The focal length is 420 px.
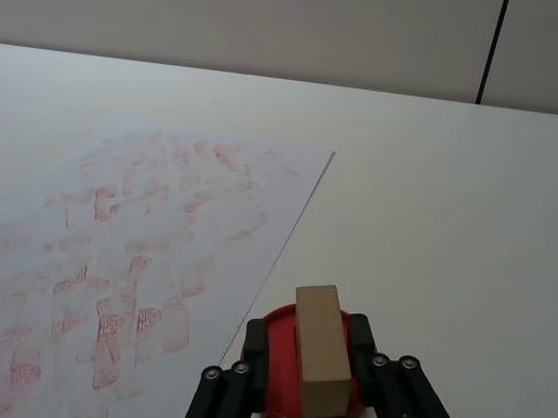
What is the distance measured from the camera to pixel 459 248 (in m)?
0.25

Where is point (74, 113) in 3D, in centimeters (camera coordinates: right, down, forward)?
(-19.4, -9.0, 40.8)

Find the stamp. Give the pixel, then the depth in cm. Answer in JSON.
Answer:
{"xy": [319, 346], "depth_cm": 14.9}

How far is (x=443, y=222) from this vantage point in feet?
0.87

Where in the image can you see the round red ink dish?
(277, 368)

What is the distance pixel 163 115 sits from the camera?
1.303 feet

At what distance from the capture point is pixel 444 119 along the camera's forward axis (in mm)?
377

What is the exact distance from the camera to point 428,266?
0.772ft

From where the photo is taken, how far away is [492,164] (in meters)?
0.32

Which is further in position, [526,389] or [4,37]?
[4,37]

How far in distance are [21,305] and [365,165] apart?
9.37 inches

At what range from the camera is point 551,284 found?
8.73 inches

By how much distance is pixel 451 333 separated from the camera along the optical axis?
19.9 cm

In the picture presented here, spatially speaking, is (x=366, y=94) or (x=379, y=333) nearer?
(x=379, y=333)

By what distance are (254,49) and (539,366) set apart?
411 millimetres

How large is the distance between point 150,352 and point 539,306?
19.7cm

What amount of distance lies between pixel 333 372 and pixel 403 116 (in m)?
0.30

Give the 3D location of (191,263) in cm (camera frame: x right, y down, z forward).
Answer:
(-5.0, 3.2, 24.3)

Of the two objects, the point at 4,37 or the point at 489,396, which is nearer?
the point at 489,396
